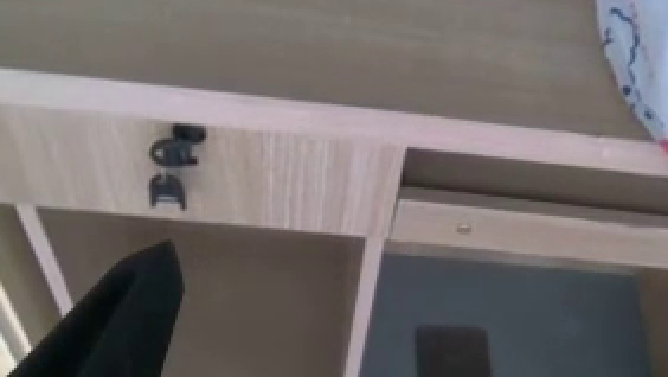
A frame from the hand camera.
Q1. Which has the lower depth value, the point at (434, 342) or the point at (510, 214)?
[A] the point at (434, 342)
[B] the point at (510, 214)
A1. B

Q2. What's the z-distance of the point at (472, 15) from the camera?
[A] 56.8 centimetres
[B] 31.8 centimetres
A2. A

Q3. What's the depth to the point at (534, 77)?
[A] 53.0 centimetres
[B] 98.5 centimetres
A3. A

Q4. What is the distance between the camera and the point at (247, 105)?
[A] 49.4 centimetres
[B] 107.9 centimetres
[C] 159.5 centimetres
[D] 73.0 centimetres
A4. A

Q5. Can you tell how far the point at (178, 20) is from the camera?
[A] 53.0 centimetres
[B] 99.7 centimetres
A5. A

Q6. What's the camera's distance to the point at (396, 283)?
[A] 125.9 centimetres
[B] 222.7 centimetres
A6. A

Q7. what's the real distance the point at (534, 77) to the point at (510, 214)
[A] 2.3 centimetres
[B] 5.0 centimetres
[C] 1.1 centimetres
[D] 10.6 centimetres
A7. D

